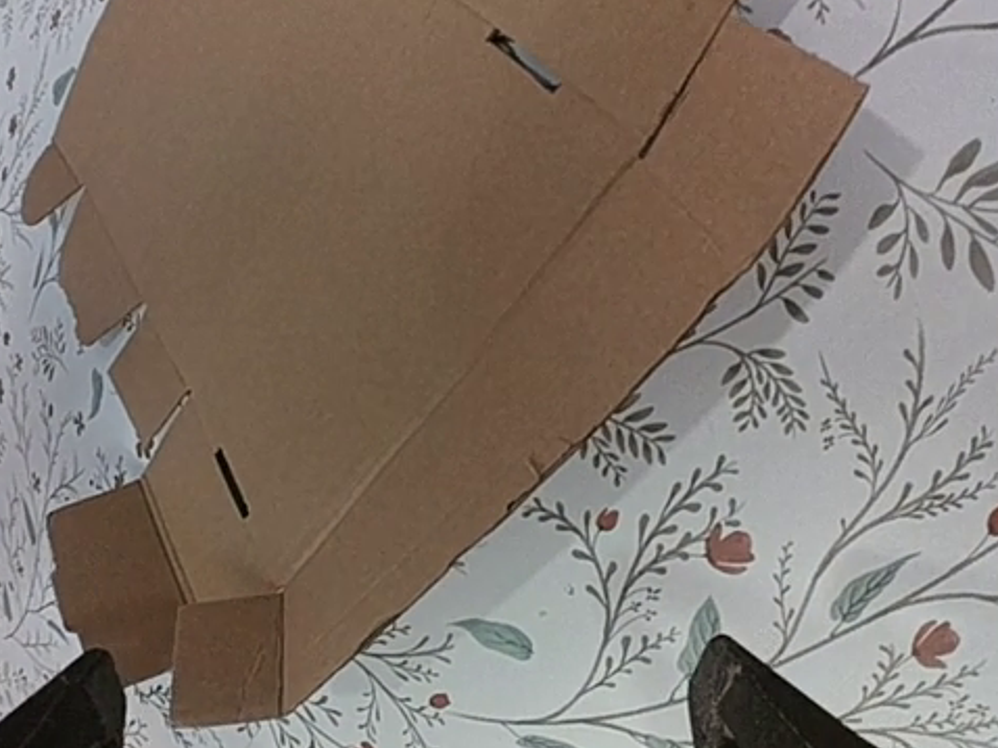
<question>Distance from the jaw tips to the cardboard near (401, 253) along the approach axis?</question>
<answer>13.6 centimeters or so.</answer>
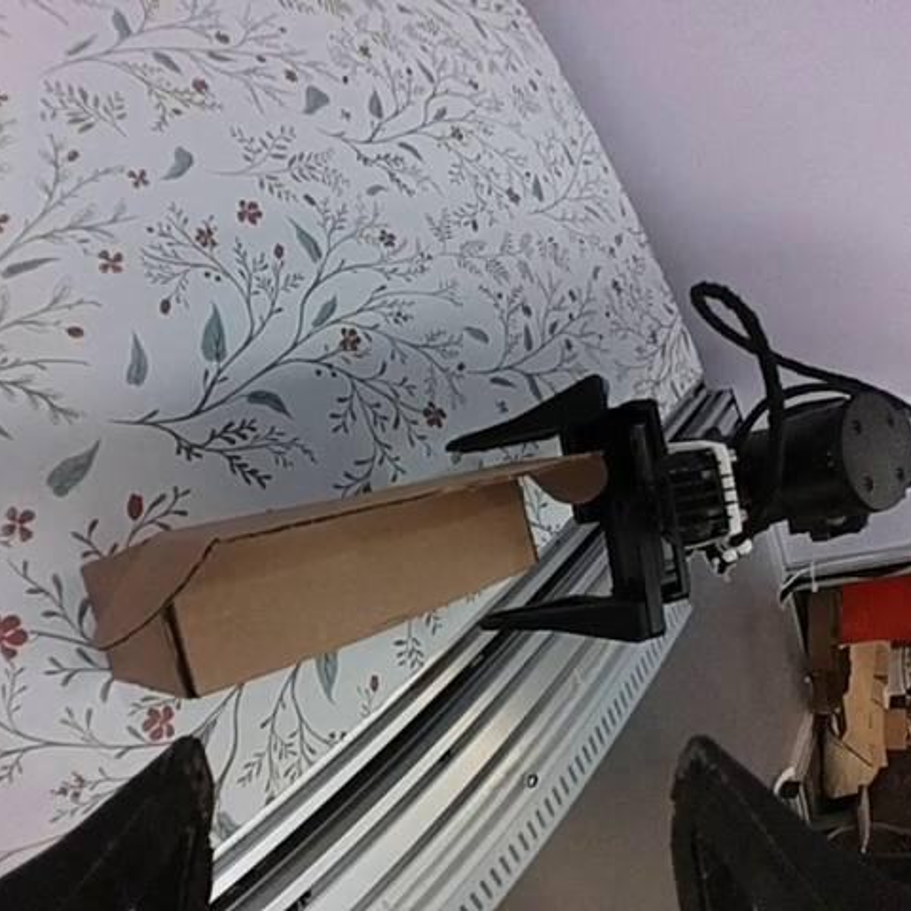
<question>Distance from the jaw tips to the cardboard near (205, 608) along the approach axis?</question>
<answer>8.7 centimeters or so.</answer>
